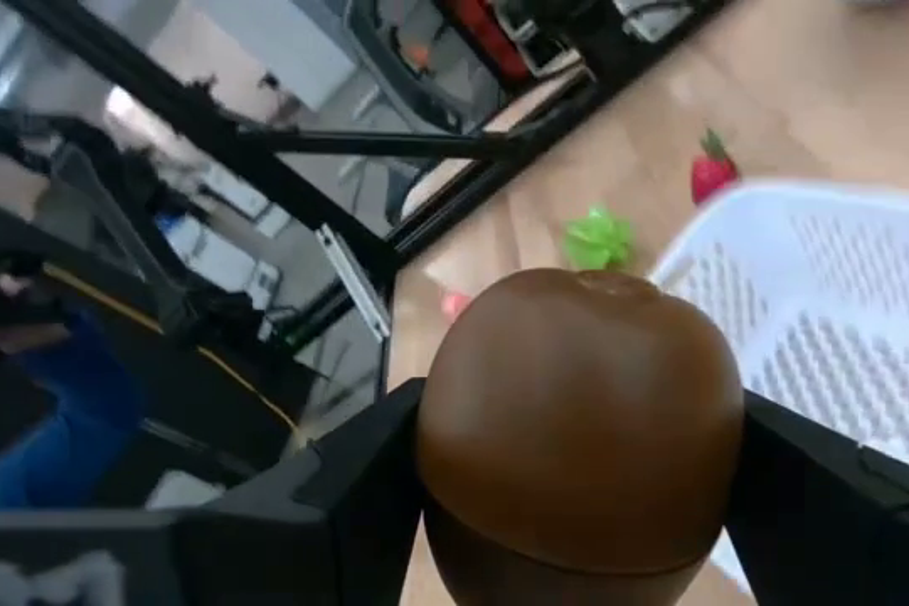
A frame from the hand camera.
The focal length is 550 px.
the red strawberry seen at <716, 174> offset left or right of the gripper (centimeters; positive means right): 13.1
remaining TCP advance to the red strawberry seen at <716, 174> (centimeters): 28.8
